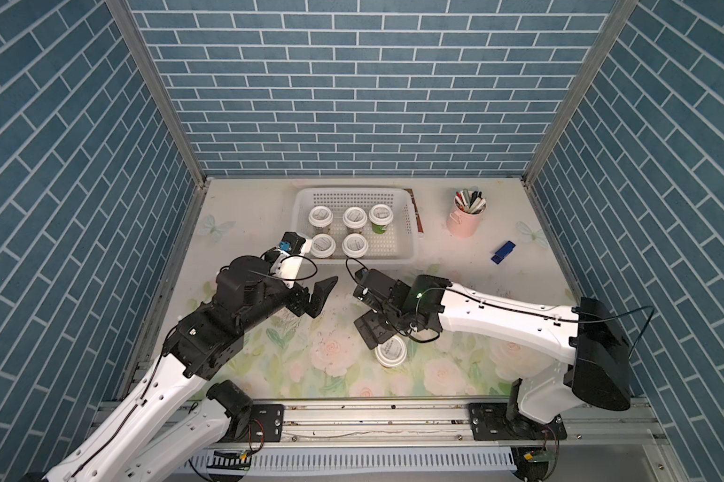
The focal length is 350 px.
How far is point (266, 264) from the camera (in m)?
0.53
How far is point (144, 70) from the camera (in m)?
0.92
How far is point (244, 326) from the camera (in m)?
0.53
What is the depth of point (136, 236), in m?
0.90
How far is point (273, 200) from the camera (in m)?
1.18
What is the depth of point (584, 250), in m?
0.99
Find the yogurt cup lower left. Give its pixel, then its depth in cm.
(321, 217), 102.3 cm
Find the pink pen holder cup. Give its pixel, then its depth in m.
(463, 222), 1.014 m
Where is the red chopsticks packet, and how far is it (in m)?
(420, 223), 1.094 m
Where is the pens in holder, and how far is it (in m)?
(474, 202), 1.026 m
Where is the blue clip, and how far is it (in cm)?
(508, 246), 103.0 cm
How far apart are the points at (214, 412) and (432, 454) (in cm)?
45.0
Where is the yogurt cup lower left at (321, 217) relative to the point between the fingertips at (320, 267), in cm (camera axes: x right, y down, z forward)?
-2.8, -9.0, 33.0
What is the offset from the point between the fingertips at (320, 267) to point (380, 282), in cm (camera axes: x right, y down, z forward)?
11.3, 1.2, -8.6
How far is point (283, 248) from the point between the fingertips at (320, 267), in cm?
14.8
